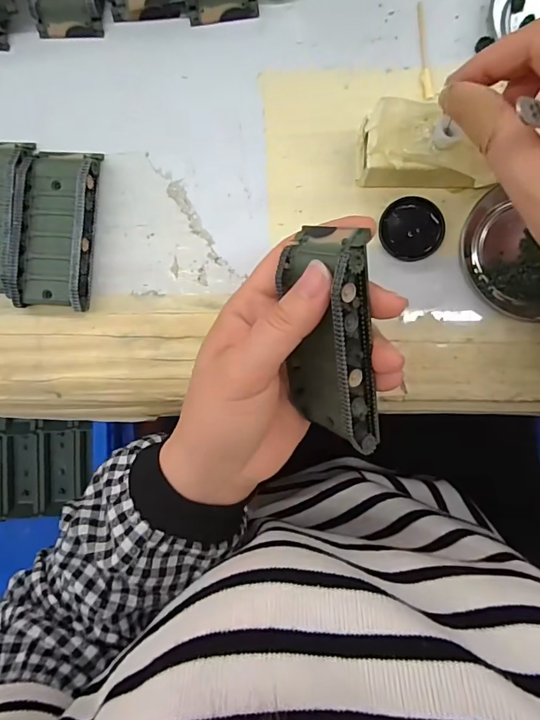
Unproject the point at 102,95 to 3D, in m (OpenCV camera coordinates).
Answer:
(-0.108, -0.170, 0.269)

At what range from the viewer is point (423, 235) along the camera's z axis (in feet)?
0.830

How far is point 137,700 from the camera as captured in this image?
7.01 inches

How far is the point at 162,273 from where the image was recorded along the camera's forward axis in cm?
27.0

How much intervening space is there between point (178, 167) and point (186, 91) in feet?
0.159

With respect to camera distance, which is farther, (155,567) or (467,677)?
(155,567)

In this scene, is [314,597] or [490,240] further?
[490,240]

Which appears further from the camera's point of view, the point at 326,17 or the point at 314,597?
the point at 326,17

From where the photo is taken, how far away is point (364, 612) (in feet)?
0.639

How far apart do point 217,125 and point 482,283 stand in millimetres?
183

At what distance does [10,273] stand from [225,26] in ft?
0.653

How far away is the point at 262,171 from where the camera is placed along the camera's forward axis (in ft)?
0.855

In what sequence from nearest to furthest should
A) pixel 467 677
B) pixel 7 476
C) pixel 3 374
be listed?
pixel 467 677 → pixel 3 374 → pixel 7 476

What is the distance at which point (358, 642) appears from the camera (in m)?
0.186

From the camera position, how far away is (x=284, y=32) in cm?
25.2

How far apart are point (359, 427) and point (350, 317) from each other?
0.051 m

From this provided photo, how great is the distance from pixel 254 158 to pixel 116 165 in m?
0.087

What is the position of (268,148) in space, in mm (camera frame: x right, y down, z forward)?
(-1, -129, 258)

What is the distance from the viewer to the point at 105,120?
269 millimetres

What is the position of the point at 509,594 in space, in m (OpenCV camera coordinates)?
(0.103, 0.099, 0.209)

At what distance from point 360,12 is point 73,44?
0.182m

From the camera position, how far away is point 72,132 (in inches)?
10.66

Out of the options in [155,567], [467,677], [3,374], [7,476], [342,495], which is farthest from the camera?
[7,476]
